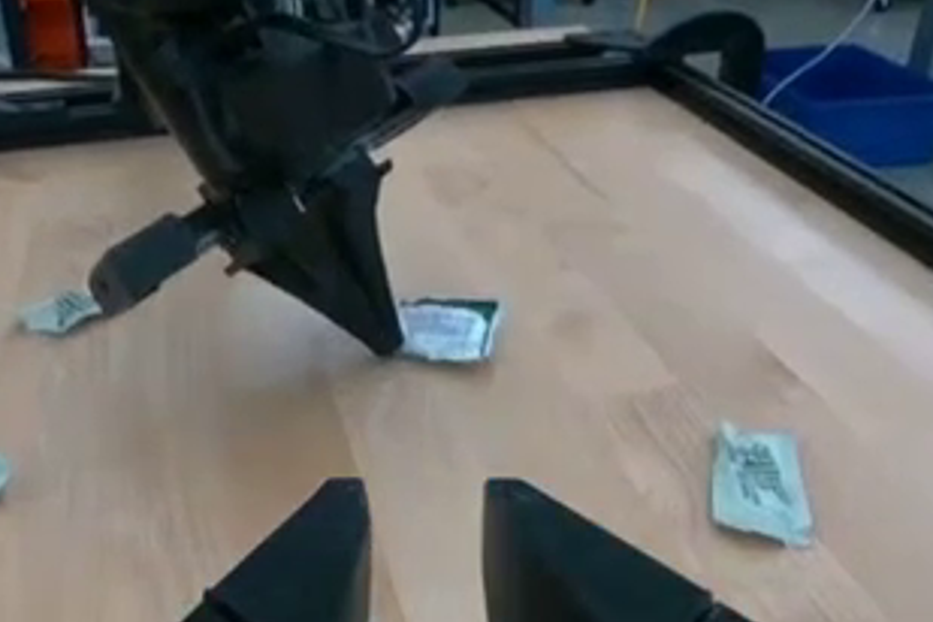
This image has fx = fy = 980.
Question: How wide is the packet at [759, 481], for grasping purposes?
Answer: 3.2 centimeters.

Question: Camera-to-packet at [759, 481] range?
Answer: 34.2 centimeters.

